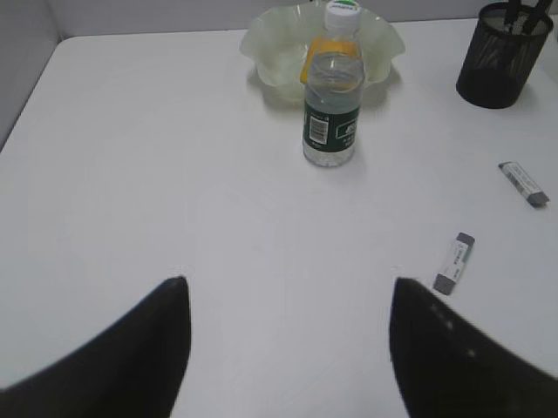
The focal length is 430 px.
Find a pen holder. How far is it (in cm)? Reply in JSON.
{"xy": [501, 52], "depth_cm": 49.3}
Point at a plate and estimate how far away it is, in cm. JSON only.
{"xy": [271, 44], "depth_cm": 60.2}
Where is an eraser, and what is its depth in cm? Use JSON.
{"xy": [455, 262], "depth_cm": 38.7}
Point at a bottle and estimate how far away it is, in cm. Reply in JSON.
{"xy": [331, 91], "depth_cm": 40.8}
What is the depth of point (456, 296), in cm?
37.5
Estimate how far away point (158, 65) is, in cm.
61.7
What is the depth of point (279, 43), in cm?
61.2
